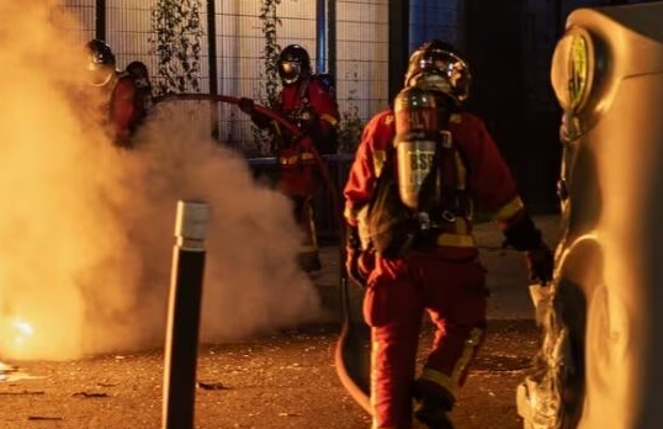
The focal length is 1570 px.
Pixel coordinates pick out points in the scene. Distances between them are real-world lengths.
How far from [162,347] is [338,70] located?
959 cm

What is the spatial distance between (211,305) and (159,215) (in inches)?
27.2

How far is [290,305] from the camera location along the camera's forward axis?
10815 millimetres

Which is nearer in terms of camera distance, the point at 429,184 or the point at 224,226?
the point at 429,184

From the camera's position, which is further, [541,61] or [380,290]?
[541,61]

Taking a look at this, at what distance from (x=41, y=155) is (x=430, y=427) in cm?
400

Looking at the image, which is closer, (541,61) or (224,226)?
(224,226)

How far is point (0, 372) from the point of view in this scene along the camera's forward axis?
29.6ft

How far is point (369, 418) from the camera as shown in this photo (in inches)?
310

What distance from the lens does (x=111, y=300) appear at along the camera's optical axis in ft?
32.6

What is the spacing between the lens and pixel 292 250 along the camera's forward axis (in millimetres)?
10882

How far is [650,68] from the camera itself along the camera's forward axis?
606cm

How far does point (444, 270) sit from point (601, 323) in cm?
84

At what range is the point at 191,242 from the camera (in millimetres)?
5236

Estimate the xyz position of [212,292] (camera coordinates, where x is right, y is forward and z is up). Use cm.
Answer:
(-79, 1042, -52)

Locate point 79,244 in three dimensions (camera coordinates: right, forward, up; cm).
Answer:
(-160, 992, -19)

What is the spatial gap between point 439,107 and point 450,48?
0.40 meters

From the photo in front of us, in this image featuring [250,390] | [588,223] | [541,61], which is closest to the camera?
[588,223]

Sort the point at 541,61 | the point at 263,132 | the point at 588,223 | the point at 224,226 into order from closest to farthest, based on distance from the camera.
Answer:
1. the point at 588,223
2. the point at 224,226
3. the point at 263,132
4. the point at 541,61

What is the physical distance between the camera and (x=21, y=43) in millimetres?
10550

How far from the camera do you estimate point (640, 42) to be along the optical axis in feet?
20.0

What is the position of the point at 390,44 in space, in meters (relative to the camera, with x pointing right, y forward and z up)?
(0.74, 20.05, 2.15)

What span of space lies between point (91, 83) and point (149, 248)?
7.58 ft
